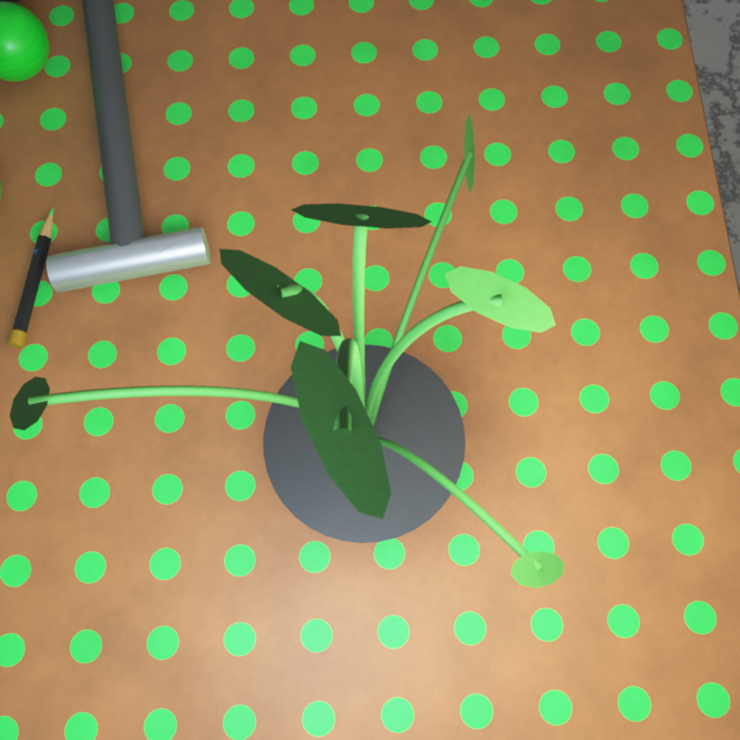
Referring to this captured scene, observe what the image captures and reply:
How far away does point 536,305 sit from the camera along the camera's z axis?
0.26 metres

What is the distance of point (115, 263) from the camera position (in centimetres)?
56.6

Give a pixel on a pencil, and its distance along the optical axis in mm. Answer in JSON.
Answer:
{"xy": [31, 285], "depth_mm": 577}

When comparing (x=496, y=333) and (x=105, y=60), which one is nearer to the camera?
(x=496, y=333)

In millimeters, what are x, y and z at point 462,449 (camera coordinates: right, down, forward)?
(51, 44, 446)

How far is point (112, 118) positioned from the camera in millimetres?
600

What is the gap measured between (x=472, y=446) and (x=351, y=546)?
10.6cm

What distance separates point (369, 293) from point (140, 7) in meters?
0.32

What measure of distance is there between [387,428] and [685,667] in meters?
0.25

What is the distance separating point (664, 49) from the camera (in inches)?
25.32

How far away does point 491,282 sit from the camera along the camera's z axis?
0.835ft

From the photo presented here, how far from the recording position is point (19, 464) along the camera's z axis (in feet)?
1.80

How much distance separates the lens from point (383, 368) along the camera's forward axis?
1.038 ft

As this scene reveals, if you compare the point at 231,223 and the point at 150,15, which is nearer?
the point at 231,223

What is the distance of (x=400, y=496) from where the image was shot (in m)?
0.44

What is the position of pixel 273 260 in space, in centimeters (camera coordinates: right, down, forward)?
(-7.1, -8.0, 59.2)

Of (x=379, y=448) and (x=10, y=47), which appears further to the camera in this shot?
(x=10, y=47)

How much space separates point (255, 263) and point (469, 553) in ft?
1.15
